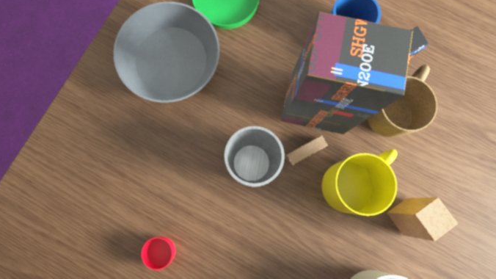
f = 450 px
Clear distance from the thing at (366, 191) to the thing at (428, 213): 2.8 centimeters
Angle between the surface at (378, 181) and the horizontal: 89°
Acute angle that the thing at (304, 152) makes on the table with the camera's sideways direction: 29°
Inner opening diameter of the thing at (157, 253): 3.8 centimeters
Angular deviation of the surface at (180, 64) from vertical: 90°
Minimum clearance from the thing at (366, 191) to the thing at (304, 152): 2.7 centimeters
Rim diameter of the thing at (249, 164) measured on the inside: 6.6 centimeters
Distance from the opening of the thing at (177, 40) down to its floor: 4.3 centimeters
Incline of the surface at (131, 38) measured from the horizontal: 65°
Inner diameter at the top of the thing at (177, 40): 14.3 centimeters
